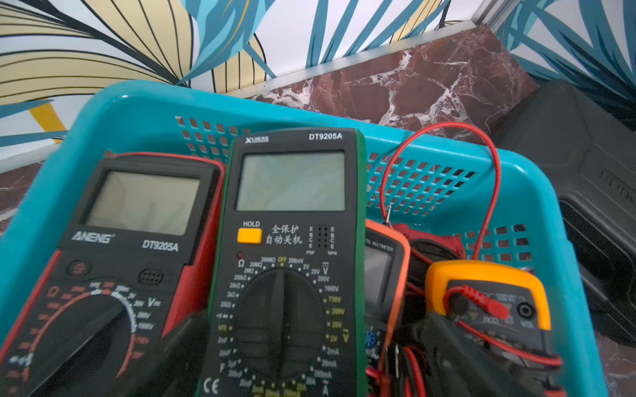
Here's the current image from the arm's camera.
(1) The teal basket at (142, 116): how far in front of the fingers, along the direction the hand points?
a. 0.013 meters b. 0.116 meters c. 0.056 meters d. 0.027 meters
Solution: b
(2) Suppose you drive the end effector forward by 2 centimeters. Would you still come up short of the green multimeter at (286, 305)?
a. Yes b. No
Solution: b
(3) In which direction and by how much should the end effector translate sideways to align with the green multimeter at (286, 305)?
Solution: left by 0.013 meters
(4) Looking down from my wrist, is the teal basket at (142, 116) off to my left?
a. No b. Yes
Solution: b
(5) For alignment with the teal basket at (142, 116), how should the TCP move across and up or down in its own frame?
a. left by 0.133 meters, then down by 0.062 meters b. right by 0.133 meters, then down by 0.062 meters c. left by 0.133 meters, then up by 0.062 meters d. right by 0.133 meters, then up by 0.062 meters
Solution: c
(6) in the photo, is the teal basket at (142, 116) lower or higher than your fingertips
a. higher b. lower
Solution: a
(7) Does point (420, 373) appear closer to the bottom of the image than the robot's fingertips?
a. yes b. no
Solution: a
